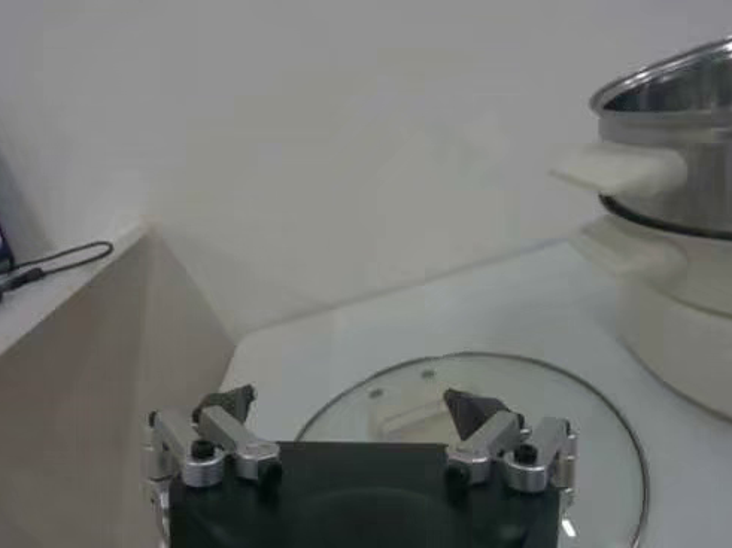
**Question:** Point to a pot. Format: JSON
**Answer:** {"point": [717, 194]}

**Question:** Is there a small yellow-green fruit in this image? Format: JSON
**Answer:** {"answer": false}

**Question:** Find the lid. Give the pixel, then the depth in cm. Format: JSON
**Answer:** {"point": [538, 393], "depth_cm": 43.1}

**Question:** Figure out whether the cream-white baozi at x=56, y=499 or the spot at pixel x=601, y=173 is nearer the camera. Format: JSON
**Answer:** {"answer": null}

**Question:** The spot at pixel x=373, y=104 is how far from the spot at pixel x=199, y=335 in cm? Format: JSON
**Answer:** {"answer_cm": 41.1}

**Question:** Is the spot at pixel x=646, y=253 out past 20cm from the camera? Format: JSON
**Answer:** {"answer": true}

